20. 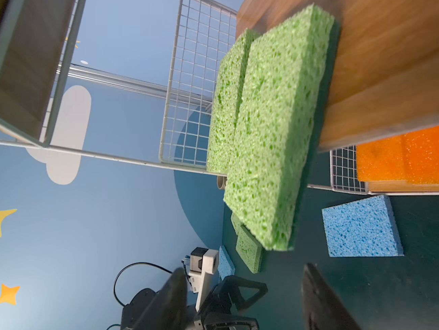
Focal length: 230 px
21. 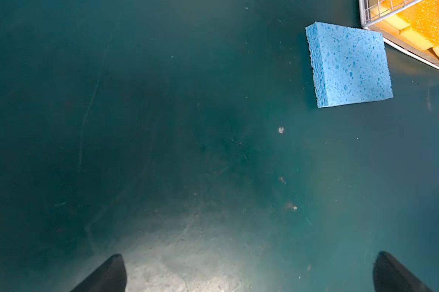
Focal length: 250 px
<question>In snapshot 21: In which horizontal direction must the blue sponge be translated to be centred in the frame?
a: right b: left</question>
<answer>b</answer>
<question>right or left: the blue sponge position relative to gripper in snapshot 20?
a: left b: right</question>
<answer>b</answer>
